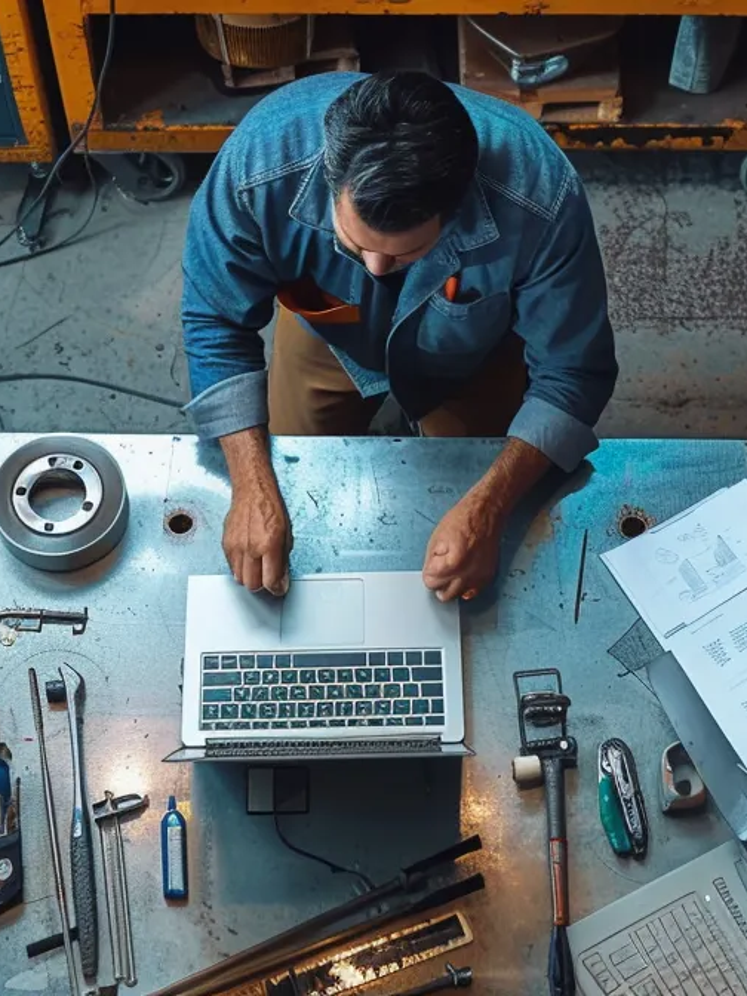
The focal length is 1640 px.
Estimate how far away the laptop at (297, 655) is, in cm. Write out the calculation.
Edge pixels: (183, 670), (464, 662)
Real size parallel to the image plane: about 32.5 cm
Size in the image = sqrt((464 - 183)^2 + (670 - 662)^2) = 281 px
Depth = focal length * real size / size in the image = 1640 * 32.5 / 281 = 189.7 cm
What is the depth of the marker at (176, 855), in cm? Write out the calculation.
Edge pixels: (173, 797), (176, 902)
Real size parallel to the image plane: about 11.9 cm
Size in the image = sqrt((176 - 173)^2 + (902 - 797)^2) = 105 px
Depth = focal length * real size / size in the image = 1640 * 11.9 / 105 = 185.9 cm
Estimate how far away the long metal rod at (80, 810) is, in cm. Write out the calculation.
Edge pixels: (66, 664), (93, 995)
Real size parallel to the image plane: about 37.5 cm
Size in the image = sqrt((93 - 66)^2 + (995 - 664)^2) = 332 px
Depth = focal length * real size / size in the image = 1640 * 37.5 / 332 = 185.2 cm
